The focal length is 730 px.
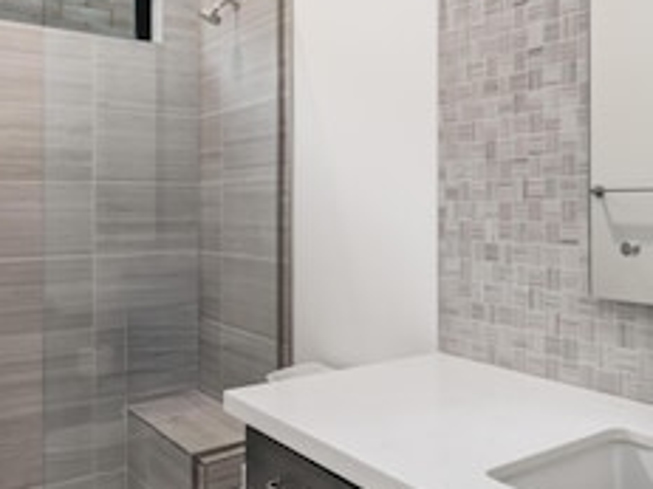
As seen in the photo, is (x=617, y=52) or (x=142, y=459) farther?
(x=142, y=459)

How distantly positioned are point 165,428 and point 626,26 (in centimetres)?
177

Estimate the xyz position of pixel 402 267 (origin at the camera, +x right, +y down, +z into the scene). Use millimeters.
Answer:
(216, 55, 1919)

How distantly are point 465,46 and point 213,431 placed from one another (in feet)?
4.48

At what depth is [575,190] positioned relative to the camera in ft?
4.63

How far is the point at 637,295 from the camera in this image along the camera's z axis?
1265mm

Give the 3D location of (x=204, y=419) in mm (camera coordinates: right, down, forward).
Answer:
(-339, 530, 2404)

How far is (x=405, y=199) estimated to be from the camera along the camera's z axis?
1.90 meters

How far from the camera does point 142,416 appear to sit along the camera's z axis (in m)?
2.42

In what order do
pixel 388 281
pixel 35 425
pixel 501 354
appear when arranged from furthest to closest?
pixel 35 425 > pixel 388 281 > pixel 501 354

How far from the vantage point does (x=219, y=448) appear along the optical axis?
2.21 metres

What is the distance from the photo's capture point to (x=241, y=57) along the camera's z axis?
2.48 metres

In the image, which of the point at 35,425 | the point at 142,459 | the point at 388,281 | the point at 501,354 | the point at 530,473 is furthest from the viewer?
the point at 35,425

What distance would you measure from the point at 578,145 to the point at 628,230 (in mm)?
217

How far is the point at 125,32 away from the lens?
2.57m

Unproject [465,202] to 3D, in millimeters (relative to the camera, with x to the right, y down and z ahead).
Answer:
(337, -103, 1688)

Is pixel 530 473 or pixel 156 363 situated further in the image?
pixel 156 363

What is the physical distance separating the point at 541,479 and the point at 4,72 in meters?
2.35

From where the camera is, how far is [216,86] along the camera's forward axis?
247 cm

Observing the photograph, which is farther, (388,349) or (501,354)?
(388,349)

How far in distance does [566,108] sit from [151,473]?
5.43ft

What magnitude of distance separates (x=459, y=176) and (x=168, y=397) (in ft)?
4.17

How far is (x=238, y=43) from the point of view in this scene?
2477mm
